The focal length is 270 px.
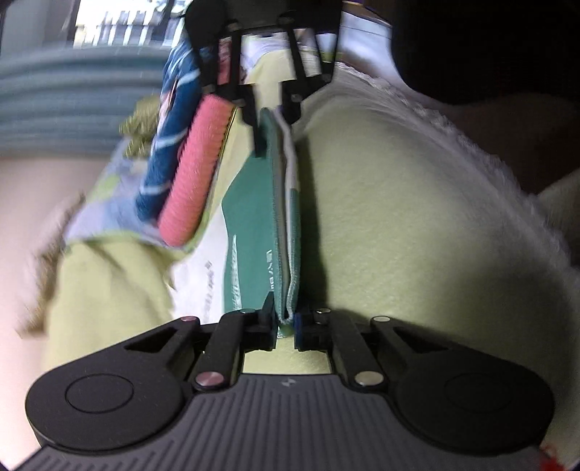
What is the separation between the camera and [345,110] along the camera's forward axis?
0.580ft

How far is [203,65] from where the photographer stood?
0.531ft

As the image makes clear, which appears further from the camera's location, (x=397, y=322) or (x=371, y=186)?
(x=371, y=186)

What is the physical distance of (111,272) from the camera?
0.576 meters

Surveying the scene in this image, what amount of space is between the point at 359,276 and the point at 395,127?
0.316 feet

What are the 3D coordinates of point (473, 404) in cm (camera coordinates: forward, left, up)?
(4.5, -4.3, -4.0)

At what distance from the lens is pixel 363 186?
146mm

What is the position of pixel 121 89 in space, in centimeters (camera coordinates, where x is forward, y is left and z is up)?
(105.0, 90.5, 79.3)

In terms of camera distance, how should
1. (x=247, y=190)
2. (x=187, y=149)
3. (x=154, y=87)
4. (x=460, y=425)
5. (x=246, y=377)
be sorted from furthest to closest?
(x=154, y=87), (x=187, y=149), (x=247, y=190), (x=246, y=377), (x=460, y=425)

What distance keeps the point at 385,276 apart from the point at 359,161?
7.1 cm

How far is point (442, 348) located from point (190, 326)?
0.084 metres

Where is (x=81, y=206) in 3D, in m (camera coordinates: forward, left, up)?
(0.691, 0.703, 0.109)

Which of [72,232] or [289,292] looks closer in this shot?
[289,292]

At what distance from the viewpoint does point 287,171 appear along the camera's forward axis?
0.543 ft

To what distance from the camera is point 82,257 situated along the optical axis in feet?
1.843

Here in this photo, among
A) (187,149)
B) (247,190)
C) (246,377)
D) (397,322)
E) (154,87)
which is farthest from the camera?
(154,87)

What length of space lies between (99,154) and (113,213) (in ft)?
3.299

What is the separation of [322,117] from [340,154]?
0.048m

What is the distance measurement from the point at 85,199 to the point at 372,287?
98.0 centimetres

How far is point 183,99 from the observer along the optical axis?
0.450 meters

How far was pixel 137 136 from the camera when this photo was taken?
886 mm

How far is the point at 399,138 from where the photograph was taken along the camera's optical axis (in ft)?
0.472

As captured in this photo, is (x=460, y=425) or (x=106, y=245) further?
(x=106, y=245)
